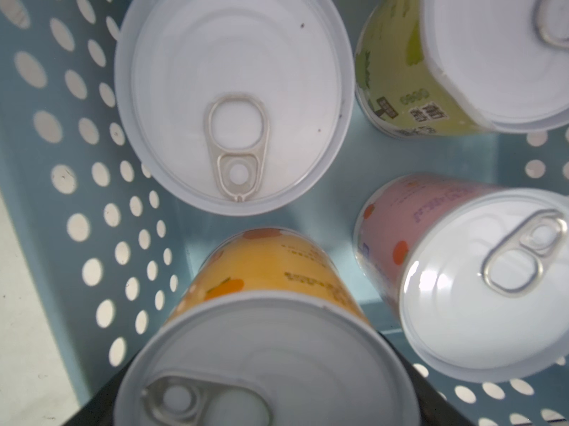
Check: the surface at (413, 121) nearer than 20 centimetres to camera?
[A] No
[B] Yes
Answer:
[B]
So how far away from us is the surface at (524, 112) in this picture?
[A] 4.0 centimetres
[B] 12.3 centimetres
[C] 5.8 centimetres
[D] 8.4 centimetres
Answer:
[D]
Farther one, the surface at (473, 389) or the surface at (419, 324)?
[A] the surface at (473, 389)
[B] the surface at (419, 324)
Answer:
[A]
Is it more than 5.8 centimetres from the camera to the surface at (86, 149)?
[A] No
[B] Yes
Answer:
[B]
